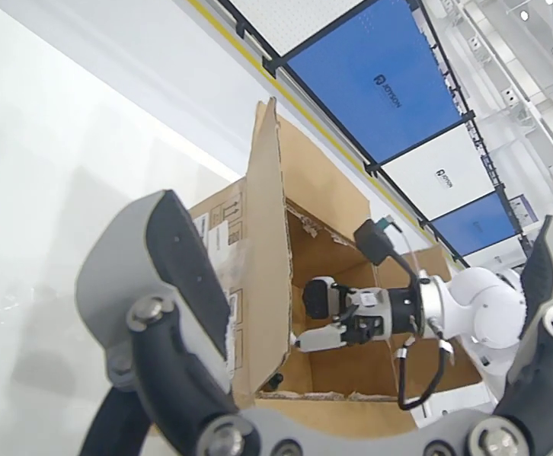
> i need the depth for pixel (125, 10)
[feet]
around 5.6ft
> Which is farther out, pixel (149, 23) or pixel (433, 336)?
pixel (149, 23)
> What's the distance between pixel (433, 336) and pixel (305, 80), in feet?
around 8.9ft
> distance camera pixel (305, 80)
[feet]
around 9.2ft
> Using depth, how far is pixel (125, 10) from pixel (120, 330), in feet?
around 6.6ft
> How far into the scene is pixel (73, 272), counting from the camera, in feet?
around 1.4ft
